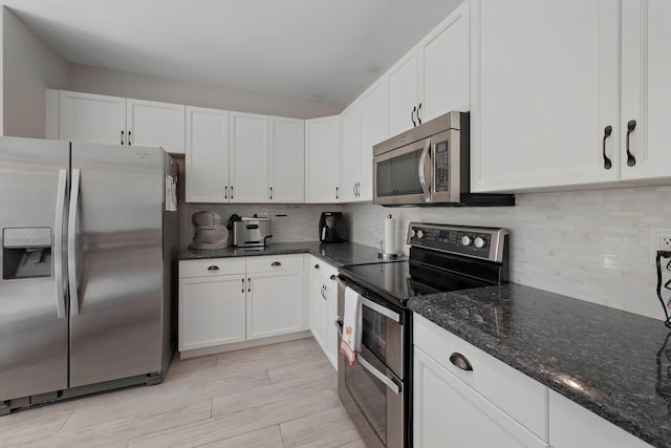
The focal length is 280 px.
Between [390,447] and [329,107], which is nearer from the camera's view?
[390,447]

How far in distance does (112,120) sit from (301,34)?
1.80m

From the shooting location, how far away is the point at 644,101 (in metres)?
0.74

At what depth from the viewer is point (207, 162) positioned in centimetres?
273

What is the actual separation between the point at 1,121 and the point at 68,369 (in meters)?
1.74

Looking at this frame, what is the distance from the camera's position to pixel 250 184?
114 inches

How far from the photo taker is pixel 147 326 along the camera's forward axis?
6.79 feet

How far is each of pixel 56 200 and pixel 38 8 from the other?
1.35 metres

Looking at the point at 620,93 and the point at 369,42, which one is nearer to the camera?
the point at 620,93

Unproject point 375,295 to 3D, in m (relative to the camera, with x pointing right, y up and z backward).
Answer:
(0.20, -0.35, -1.36)

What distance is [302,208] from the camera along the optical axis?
3.36 metres

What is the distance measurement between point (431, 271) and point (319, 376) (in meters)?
1.25

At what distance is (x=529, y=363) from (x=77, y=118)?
3374 mm

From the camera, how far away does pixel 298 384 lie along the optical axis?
209 centimetres

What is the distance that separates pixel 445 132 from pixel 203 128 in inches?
91.3

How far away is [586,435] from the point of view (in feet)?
1.95

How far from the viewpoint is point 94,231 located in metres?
1.91

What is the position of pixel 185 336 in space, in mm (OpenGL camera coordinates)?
(-1295, -966, -2404)

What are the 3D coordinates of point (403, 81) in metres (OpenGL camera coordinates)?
(0.44, 0.92, -1.80)

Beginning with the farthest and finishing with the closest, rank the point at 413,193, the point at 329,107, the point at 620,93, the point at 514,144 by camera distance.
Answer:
1. the point at 329,107
2. the point at 413,193
3. the point at 514,144
4. the point at 620,93

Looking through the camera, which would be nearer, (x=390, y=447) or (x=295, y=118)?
(x=390, y=447)

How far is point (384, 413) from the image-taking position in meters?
1.31

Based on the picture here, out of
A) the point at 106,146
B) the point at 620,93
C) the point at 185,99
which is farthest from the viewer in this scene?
the point at 185,99
